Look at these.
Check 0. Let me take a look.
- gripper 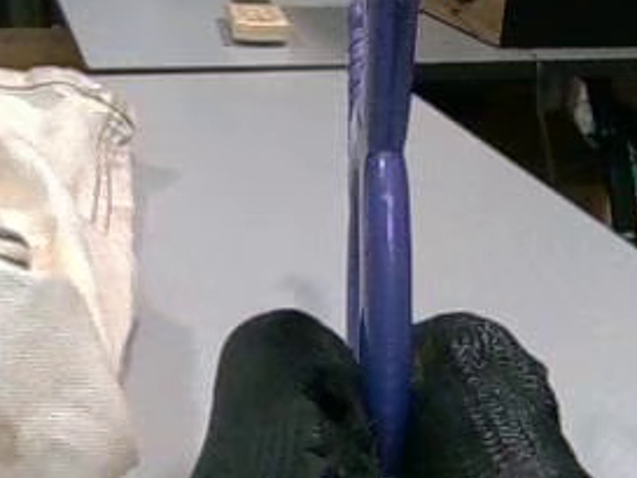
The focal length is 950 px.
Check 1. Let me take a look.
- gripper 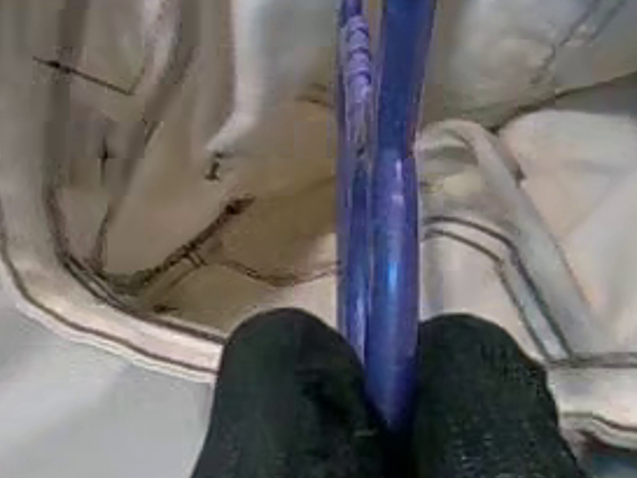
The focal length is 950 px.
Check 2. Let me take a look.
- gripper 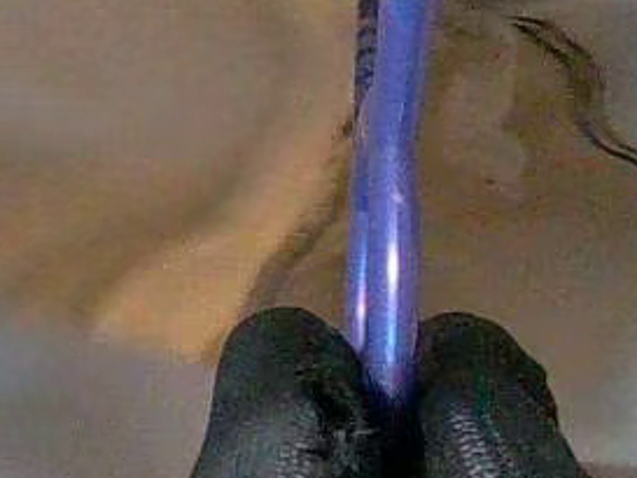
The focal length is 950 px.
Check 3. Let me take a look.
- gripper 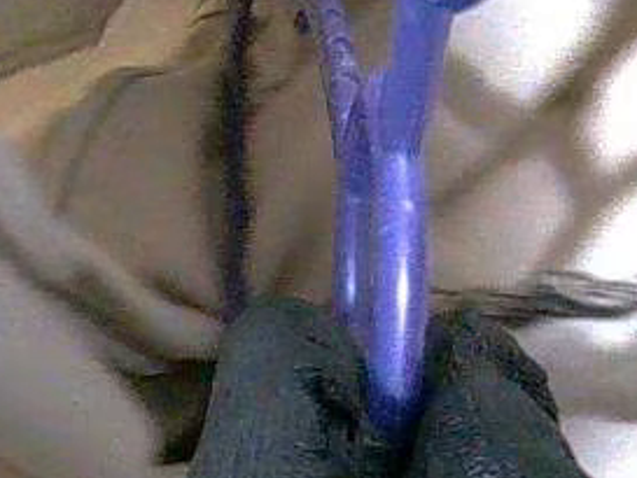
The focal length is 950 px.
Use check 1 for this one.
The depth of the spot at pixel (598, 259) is 10.6 inches.
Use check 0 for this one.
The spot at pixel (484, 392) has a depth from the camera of 3.0 inches.
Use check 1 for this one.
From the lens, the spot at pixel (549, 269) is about 10.4 inches away.
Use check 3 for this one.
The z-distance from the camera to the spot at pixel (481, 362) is 3.2 inches.
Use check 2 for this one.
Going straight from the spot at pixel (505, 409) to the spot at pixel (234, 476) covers 0.9 inches.
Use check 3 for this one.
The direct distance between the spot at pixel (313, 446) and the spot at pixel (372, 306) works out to 0.8 inches.
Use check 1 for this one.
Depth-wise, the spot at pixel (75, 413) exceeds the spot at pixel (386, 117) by 10.0 inches.
